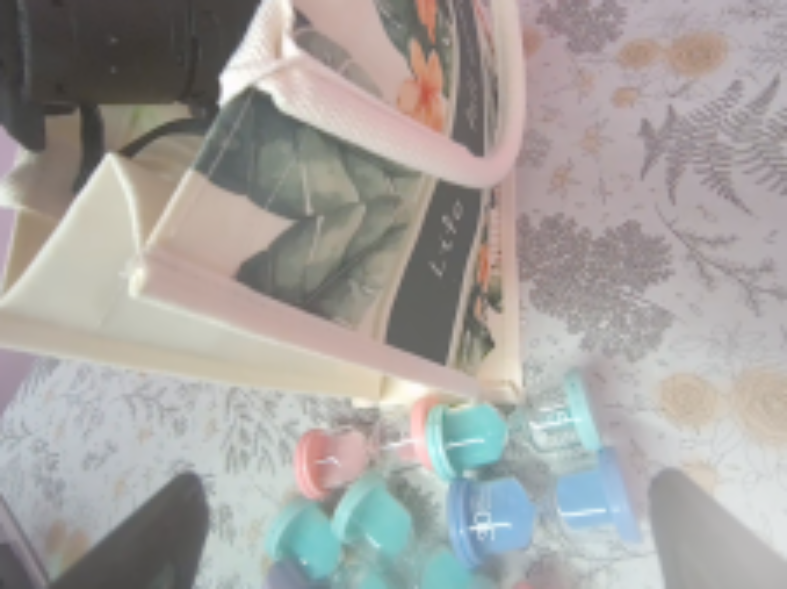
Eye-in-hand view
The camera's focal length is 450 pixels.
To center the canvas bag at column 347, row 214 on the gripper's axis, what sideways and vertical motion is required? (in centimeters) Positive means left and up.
(+3.1, +2.1)

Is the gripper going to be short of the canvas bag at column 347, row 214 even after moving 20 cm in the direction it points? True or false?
false

